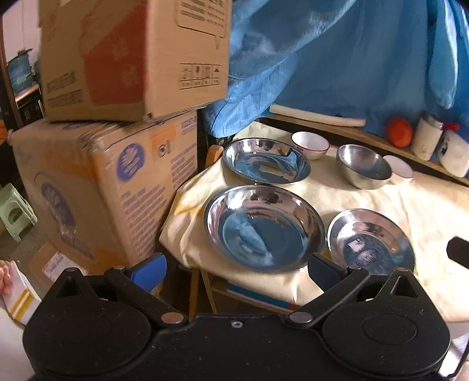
Question: Please work out how wide the steel bowl @ (266,229) is. Give it in cm.
Answer: about 16.4 cm

Question: Estimate depth: the white bottle @ (422,151). Give it in cm.
Answer: about 37.1 cm

Question: If you stretched a string from the steel bowl @ (266,229) straight to the white bottle @ (422,151), how long would it be in cm?
Answer: about 43.3 cm

